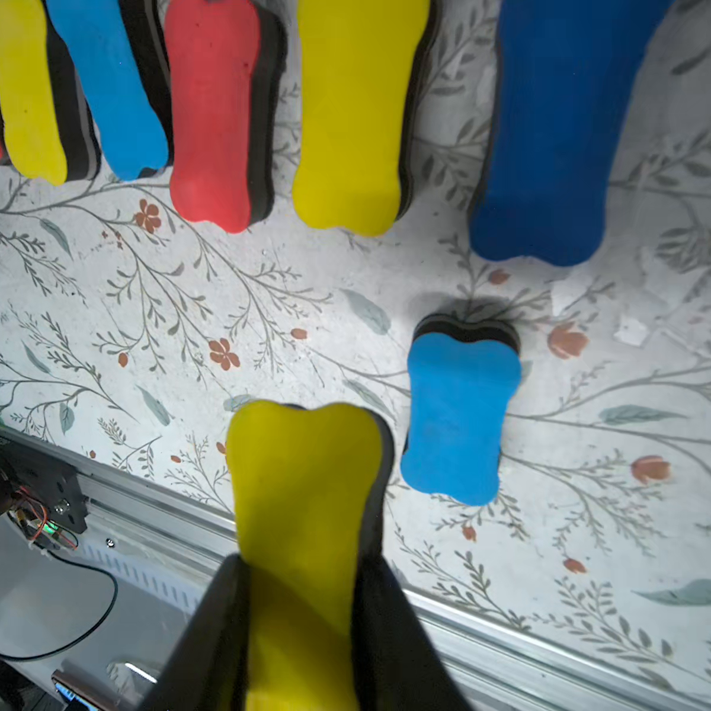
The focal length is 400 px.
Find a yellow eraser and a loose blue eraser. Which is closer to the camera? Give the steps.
Yellow eraser: pixel (302, 492), depth ≈ 8.8 cm
Loose blue eraser: pixel (459, 418), depth ≈ 15.2 cm
Depths: 8.8 < 15.2
Closer: yellow eraser
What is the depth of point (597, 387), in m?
0.15
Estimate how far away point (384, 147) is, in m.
0.12
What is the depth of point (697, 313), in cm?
12.6
